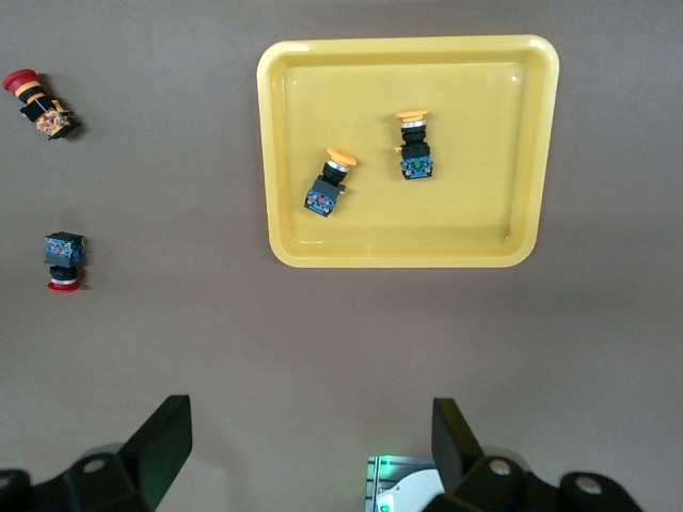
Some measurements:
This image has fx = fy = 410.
Q1. Let's figure out how wide the yellow tray is. In meters, please. A rough figure will do.
A1. 0.33 meters.

Q2. Could you estimate how far the yellow tray is from the camera (meters)? A rough figure will do.
A2. 0.49 meters.

